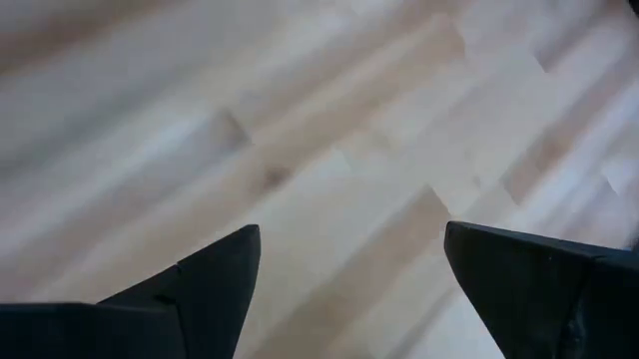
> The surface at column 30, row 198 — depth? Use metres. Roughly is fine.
~0.22 metres
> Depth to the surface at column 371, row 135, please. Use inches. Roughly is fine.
~13 inches
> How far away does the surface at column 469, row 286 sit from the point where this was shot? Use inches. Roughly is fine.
~4 inches
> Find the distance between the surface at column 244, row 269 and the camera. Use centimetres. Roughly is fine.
~9 centimetres
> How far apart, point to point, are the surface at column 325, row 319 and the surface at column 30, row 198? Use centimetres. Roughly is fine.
~24 centimetres
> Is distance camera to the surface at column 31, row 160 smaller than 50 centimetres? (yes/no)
Yes
